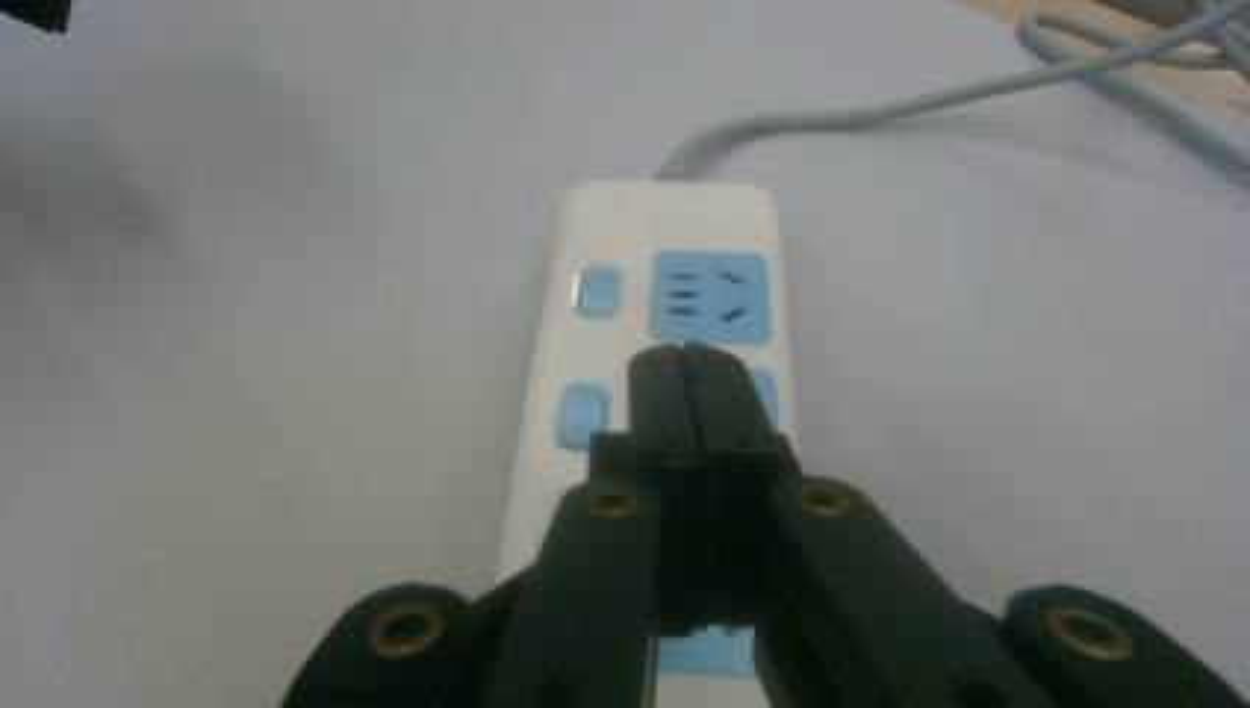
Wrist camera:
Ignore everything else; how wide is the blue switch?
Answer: approx. 0.012 m
